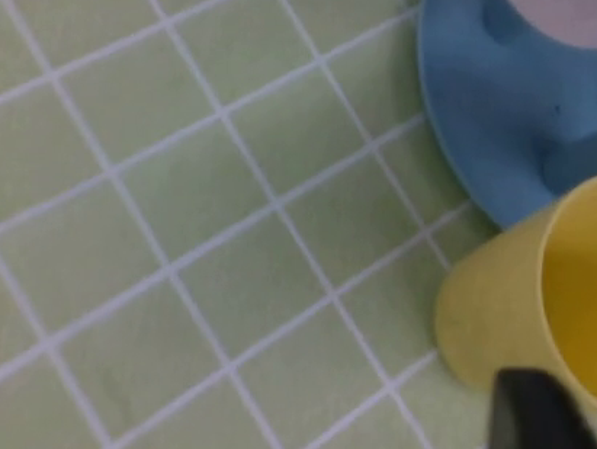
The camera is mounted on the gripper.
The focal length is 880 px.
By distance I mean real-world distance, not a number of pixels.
- the point at 214,403 distance from the point at 221,417: 0.6 cm.
- measured depth of the point at 157,320: 33.0 cm.
- distance between the point at 157,320 and the point at 449,262: 12.7 cm.
- camera range to the point at 221,417: 32.8 cm.
- the point at 449,262 depth (from camera): 37.7 cm.
